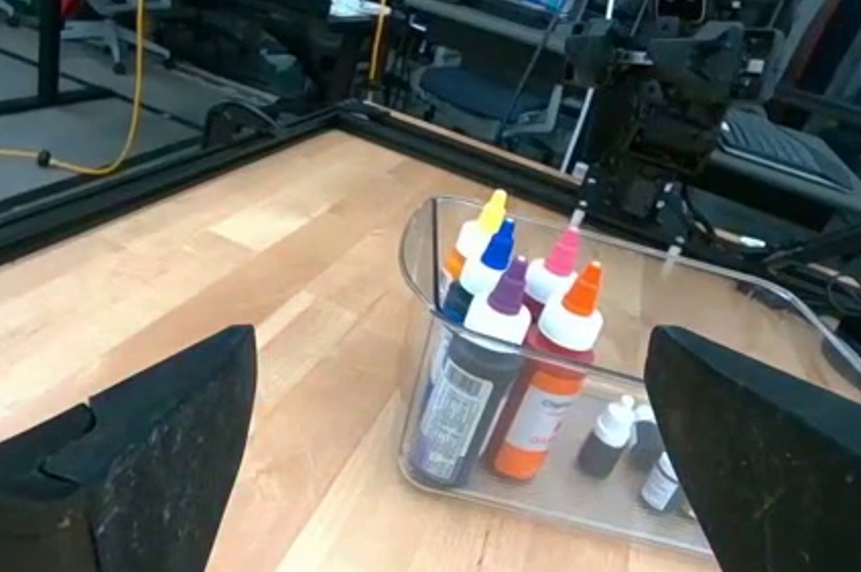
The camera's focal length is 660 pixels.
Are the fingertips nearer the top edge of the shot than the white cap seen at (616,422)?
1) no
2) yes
2
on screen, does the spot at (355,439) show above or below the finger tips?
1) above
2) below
2
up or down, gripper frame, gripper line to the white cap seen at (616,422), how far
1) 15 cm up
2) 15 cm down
2
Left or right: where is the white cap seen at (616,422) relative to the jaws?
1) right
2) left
1
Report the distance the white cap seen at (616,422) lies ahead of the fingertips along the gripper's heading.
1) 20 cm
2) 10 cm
1
